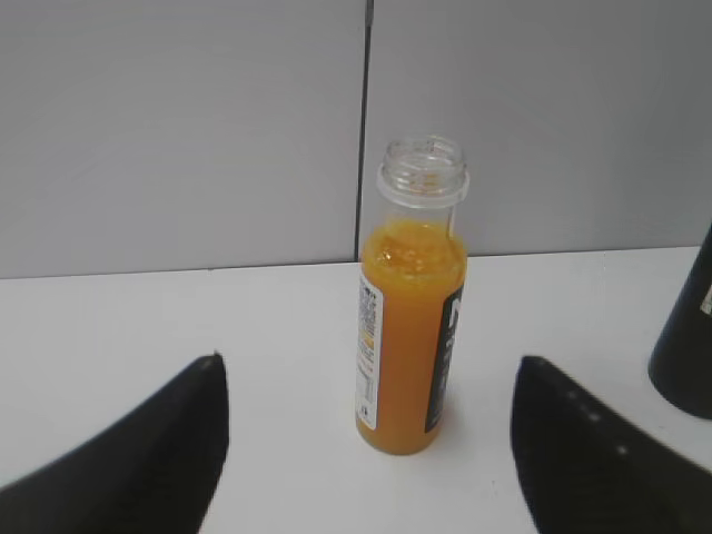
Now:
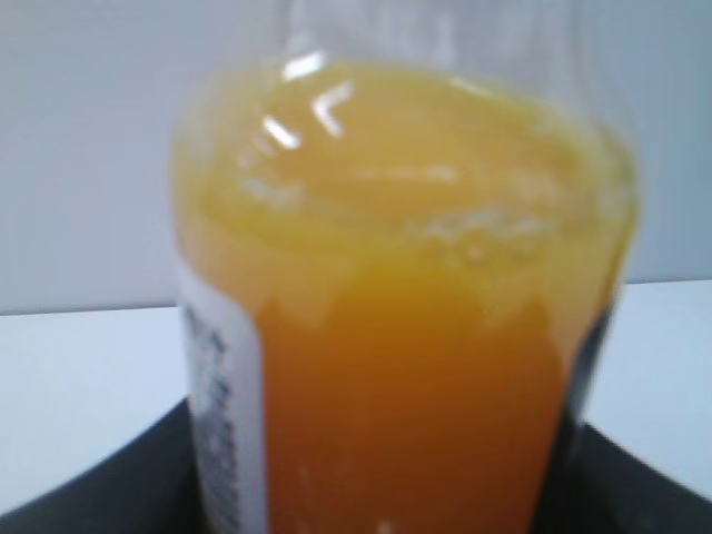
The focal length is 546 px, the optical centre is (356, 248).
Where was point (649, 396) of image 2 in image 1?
[561, 316]
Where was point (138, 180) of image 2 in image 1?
[294, 201]
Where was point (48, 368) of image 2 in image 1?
[257, 295]
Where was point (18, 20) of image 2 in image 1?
[244, 134]
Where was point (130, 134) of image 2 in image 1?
[291, 180]
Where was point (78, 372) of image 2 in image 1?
[271, 296]
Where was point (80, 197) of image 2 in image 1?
[266, 210]
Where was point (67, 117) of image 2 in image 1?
[263, 174]
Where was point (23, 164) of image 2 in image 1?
[241, 196]
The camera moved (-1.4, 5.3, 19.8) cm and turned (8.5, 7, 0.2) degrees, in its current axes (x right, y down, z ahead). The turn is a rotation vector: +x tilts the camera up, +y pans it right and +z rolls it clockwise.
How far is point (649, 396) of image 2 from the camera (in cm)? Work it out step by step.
In image 1: (561, 316)
Lens distortion: small
Without the rotation = (561, 316) rotated by (-8.5, -7, -0.2) degrees = (493, 396)
Parallax in x = 493 − 649 = -156 px
Pixels from centre = 493 − 356 = 137 px
Depth = (focal length × move right − pixels from centre × move ahead) / parallax = (546 × (-1.4) − 137 × 19.8) / (-156) = (-764.4 − 2712.6) / (-156) = -3477 / (-156) = 22.3 cm
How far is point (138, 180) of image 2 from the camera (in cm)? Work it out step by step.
In image 1: (294, 201)
Lens distortion: small
Without the rotation = (294, 201) rotated by (-8.5, -7, -0.2) degrees = (225, 282)
Parallax in y = 282 − 180 = 102 px
Pixels from centre = 282 − 248 = 34 px
Depth = (focal length × move down − pixels from centre × move ahead) / parallax = (546 × 5.3 − 34 × 19.8) / 102 = (2893.8 − 673.2) / 102 = 2220.6 / 102 = 21.8 cm
